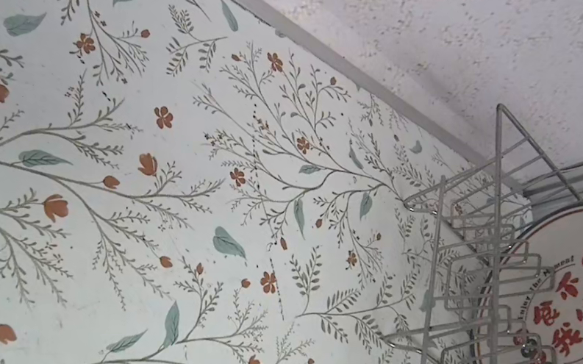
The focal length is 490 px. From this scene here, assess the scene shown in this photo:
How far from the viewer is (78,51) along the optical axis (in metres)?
0.323

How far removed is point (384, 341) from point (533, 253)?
18.0 cm

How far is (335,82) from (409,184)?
0.136 m

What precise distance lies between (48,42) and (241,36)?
7.04 inches

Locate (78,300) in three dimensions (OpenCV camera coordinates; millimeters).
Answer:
(-128, 66, 272)

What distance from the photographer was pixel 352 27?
56.7cm

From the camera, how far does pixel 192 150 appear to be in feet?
1.207

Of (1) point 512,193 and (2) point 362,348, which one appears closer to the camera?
(2) point 362,348

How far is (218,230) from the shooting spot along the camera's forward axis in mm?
363

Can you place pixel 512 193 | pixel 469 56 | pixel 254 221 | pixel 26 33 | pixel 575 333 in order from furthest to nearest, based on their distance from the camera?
pixel 512 193 → pixel 469 56 → pixel 575 333 → pixel 254 221 → pixel 26 33

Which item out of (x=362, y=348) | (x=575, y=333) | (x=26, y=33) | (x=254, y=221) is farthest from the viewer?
(x=575, y=333)

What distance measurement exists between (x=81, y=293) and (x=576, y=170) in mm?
754

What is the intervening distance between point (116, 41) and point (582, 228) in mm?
453

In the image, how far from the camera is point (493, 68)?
62.8cm

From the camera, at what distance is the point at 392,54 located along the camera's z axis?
605 mm

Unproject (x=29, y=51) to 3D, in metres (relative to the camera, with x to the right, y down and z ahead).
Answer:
(-0.168, -0.078, 0.298)

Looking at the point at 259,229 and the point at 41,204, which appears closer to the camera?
the point at 41,204

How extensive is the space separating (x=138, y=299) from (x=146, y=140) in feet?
0.349

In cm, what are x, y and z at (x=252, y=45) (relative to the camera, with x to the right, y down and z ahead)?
(-4.0, -11.3, 45.2)

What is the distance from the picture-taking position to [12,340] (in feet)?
0.788

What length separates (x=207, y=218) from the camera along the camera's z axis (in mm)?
359

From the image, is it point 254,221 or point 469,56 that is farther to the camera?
point 469,56

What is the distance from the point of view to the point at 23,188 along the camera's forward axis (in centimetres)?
26.9
